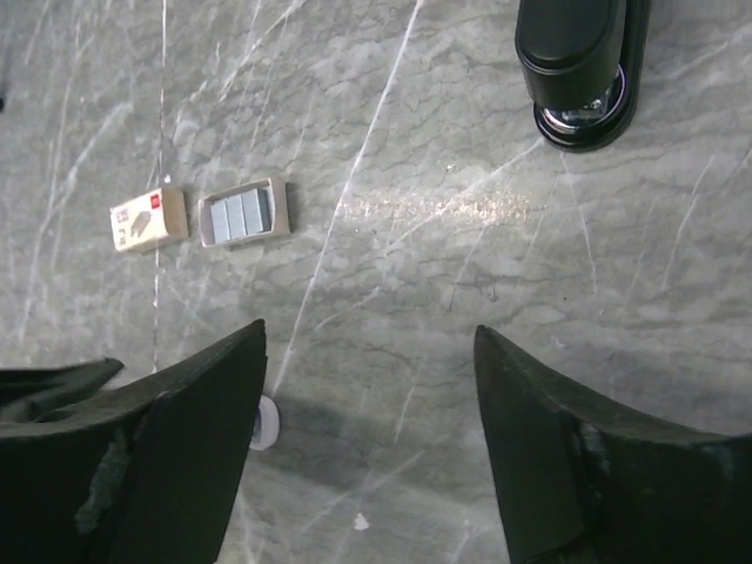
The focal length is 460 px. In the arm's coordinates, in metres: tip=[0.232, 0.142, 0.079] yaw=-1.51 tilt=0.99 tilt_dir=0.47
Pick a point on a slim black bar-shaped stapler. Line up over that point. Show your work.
Slim black bar-shaped stapler: pixel (581, 56)
Where the gripper would land: (454, 320)
Error right in the image ~ 0.062 m
Error up in the image ~ 0.080 m
Image right, in the arm's axes = (cos(yaw), sin(yaw)) = (cos(-1.51), sin(-1.51)) = (0.061, -0.998)
Image up, in the arm's axes = (-sin(yaw), cos(yaw)) = (0.998, 0.061)
Move = error right * image right + error up * image up = 0.062 * (0.061, -0.998) + 0.080 * (0.998, 0.061) = (0.084, -0.057) m
New position = tip + move = (0.232, 0.142) + (0.084, -0.057) = (0.316, 0.085) m
Length of the move = sqrt(0.084**2 + (-0.057)**2) = 0.102 m
Already lined up (within 0.02 m)? 0.102 >= 0.02, so no
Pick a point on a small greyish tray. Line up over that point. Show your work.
Small greyish tray: pixel (244, 213)
Where the gripper would land: (454, 320)
Error right in the image ~ -0.118 m
Error up in the image ~ 0.055 m
Image right, in the arm's axes = (cos(yaw), sin(yaw)) = (cos(-1.51), sin(-1.51)) = (0.061, -0.998)
Image up, in the arm's axes = (-sin(yaw), cos(yaw)) = (0.998, 0.061)
Move = error right * image right + error up * image up = -0.118 * (0.061, -0.998) + 0.055 * (0.998, 0.061) = (0.048, 0.121) m
New position = tip + move = (0.232, 0.142) + (0.048, 0.121) = (0.280, 0.263) m
Length of the move = sqrt(0.048**2 + 0.121**2) = 0.130 m
Already lined up (within 0.02 m)? 0.130 >= 0.02, so no
